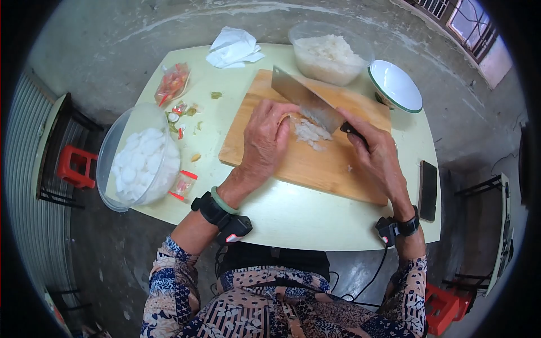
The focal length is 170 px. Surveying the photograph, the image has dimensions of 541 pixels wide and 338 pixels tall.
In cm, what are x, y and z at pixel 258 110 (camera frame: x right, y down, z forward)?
(-1.6, -8.9, 27.3)

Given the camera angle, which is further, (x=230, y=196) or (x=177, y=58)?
(x=177, y=58)

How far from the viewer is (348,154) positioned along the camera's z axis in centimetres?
34.0

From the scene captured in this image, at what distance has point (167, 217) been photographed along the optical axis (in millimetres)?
317

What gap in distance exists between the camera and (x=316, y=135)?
1.138ft

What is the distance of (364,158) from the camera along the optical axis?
0.833 ft

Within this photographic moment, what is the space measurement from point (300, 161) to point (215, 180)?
0.585ft

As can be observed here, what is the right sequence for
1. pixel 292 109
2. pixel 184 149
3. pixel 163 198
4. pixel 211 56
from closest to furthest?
1. pixel 292 109
2. pixel 163 198
3. pixel 184 149
4. pixel 211 56

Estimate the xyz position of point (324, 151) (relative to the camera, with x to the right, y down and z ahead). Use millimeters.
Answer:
(115, -29, 344)

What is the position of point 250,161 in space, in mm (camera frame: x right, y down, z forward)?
(-30, -7, 279)

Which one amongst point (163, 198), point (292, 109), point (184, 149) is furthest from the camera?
point (184, 149)

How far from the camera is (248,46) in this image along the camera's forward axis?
0.451 meters

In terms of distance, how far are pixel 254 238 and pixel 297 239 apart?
0.082 metres

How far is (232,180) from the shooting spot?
11.23 inches

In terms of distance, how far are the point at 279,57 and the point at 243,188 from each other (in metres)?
0.408

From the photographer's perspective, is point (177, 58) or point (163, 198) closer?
point (163, 198)

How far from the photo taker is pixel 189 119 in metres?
0.394

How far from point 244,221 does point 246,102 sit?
10.41 inches

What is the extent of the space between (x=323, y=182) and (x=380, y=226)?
14.6 centimetres

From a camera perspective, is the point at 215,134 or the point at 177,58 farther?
the point at 177,58

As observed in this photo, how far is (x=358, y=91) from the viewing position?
417mm

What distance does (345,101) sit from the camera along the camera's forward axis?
381mm

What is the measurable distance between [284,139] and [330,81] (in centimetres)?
25.8
